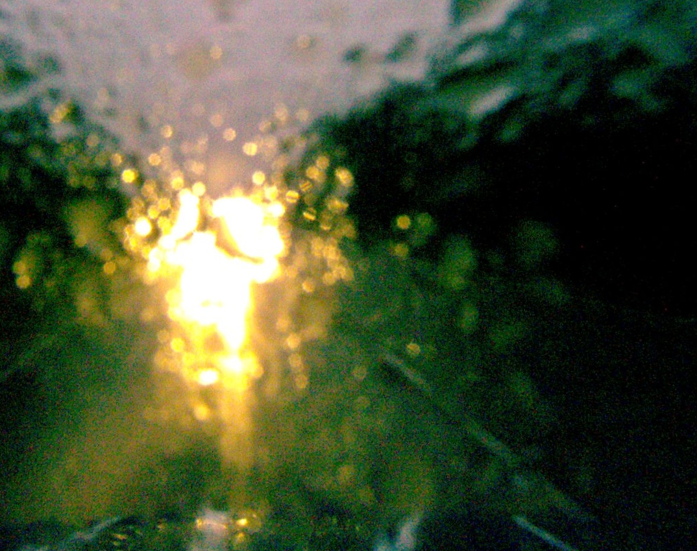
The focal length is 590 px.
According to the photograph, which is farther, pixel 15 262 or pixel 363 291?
pixel 15 262

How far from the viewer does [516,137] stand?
26.6 m

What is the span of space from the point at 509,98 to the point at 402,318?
17204 millimetres

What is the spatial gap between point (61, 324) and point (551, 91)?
20.7 metres

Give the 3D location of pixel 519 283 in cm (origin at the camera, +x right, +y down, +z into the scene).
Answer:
(332, 11, 1304)

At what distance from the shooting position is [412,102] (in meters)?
36.6

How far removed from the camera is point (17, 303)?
10252mm

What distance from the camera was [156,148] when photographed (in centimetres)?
258

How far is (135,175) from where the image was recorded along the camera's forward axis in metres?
56.8

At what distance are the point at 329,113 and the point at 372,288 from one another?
2434 inches

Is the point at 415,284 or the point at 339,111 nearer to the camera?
the point at 415,284

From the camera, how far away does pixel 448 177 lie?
101 feet

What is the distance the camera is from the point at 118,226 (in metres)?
37.6

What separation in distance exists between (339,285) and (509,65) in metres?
17.8

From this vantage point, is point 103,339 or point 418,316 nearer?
point 103,339

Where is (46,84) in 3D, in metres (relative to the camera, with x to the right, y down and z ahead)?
(-24.22, -15.34, 43.04)

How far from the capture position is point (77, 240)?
26.7 metres

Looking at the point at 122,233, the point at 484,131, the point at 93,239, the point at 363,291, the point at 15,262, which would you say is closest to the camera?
the point at 363,291

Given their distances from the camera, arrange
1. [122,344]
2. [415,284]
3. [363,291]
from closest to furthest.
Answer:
[122,344] < [363,291] < [415,284]

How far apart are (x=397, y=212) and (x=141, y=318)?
26.5 metres

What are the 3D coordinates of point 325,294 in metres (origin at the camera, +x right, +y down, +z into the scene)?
(-0.48, 0.38, 11.78)

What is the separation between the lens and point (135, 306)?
9853mm

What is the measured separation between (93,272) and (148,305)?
6.87 m
